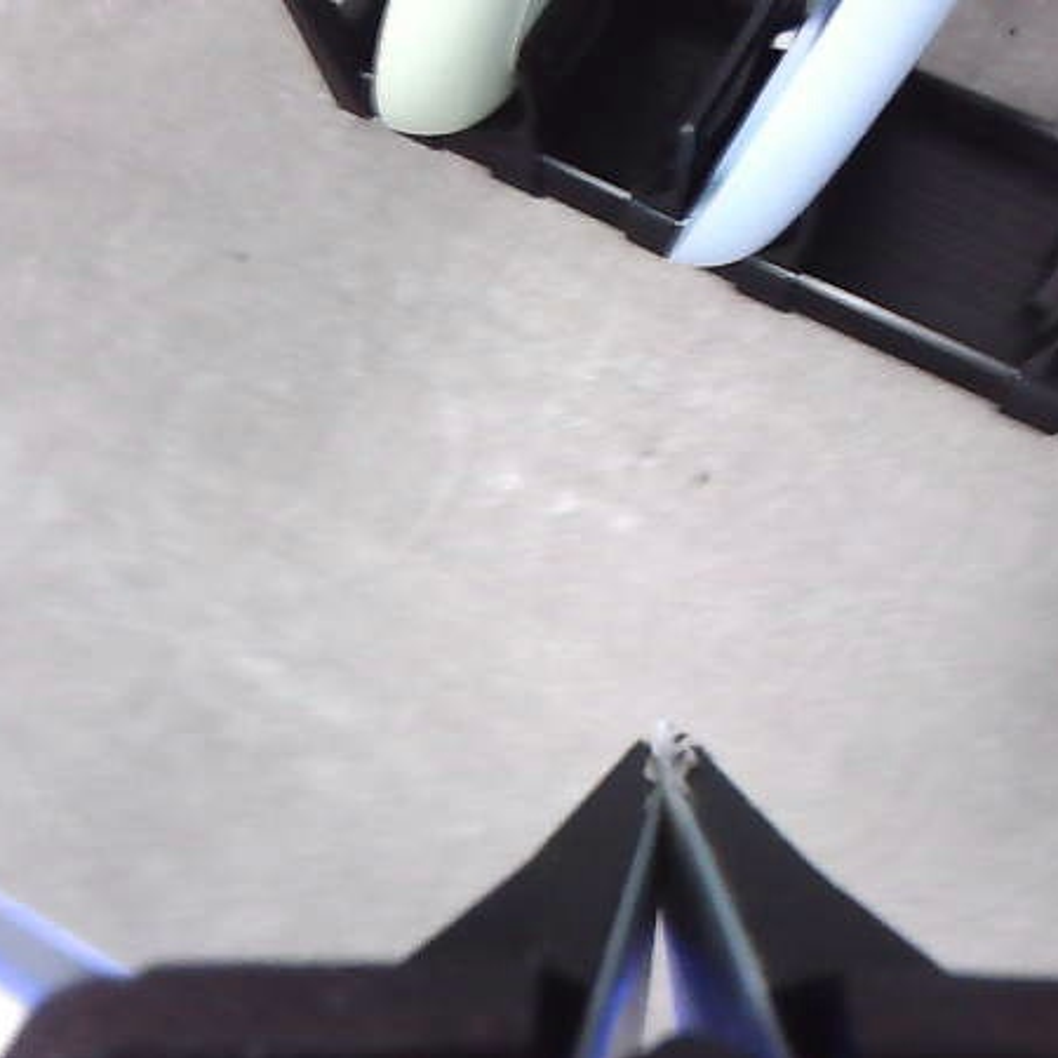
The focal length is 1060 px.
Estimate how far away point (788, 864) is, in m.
0.10
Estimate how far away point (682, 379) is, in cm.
42.8
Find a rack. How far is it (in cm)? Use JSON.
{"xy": [1035, 262], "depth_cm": 43.0}
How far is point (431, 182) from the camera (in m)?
0.45
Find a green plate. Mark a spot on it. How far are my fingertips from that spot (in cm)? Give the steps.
Where the fingertips would meet: pixel (673, 765), depth ≈ 13.4 cm
Green plate: pixel (447, 59), depth ≈ 32.3 cm
Ahead = object depth - fingertip depth = 32.3 - 13.4 = 18.9 cm
Right of the fingertips ≈ -6.9 cm
Down from the fingertips ≈ -17.8 cm
Total distance = √(ahead² + right² + down²) = √(18.9² + (-6.9)² + (-17.8)²) = 26.9 cm
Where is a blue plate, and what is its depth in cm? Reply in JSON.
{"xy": [809, 118], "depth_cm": 29.3}
